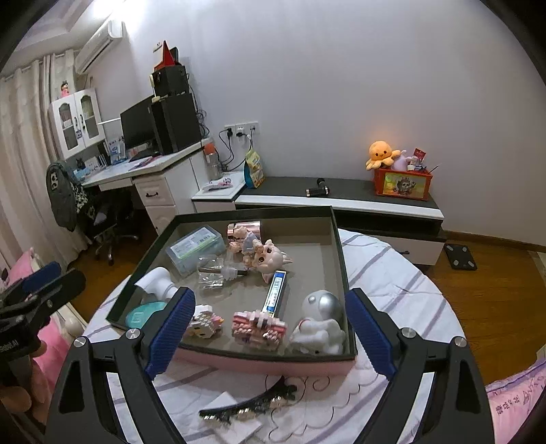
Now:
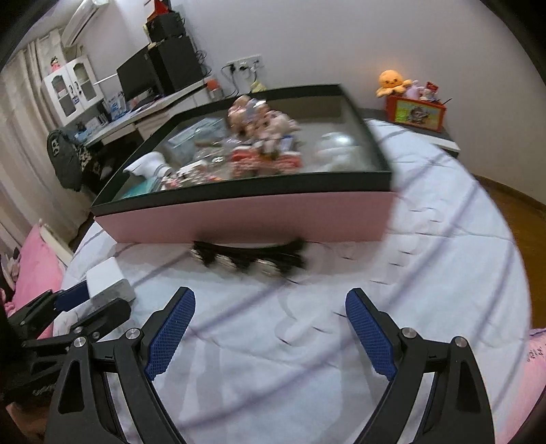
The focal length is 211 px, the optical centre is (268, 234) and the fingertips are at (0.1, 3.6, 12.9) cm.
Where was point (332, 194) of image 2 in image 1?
[308, 363]
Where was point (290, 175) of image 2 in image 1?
[276, 356]
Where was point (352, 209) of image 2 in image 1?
[323, 369]
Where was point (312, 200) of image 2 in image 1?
[293, 367]
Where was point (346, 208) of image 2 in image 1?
[319, 369]
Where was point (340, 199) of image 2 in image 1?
[314, 367]
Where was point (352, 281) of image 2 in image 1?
[321, 406]
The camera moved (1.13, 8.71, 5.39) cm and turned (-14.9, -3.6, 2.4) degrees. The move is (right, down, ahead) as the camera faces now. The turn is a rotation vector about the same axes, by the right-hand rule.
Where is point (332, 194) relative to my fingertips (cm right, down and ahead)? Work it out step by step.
In image 1: (308, 363)
Lens distortion: too large to triangulate
Estimated depth ≈ 11.2 cm
Right of the camera = (x - centre x) × depth / focal length = (332 - 268) × 11.2 / 211 = 3.4 cm
Down from the camera = (y - centre y) × depth / focal length = (194 - 234) × 11.2 / 211 = -2.1 cm
Offset = (right, down, depth) - fingertips = (3.4, -2.1, 11.2) - (0.1, 3.6, 12.9) = (3.3, -5.7, -1.7) cm
Between the fingers? no
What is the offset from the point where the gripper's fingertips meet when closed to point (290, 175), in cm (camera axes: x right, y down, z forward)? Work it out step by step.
In image 1: (276, 356)
Lens distortion: too large to triangulate
Estimated depth ≈ 11.0 cm
Right of the camera = (x - centre x) × depth / focal length = (290 - 268) × 11.0 / 211 = 1.1 cm
Down from the camera = (y - centre y) × depth / focal length = (175 - 234) × 11.0 / 211 = -3.1 cm
Offset = (right, down, depth) - fingertips = (1.1, -3.1, 11.0) - (0.1, 3.6, 12.9) = (1.0, -6.7, -1.9) cm
Between the fingers? no
